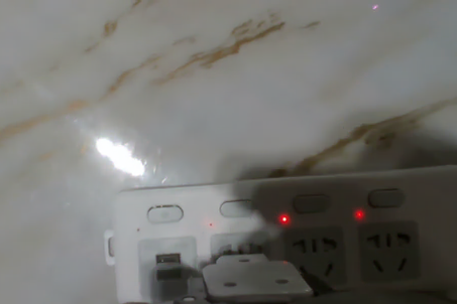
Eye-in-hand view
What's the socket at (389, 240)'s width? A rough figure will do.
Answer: 3 cm.
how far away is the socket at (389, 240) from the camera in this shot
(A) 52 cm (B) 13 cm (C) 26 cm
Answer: C
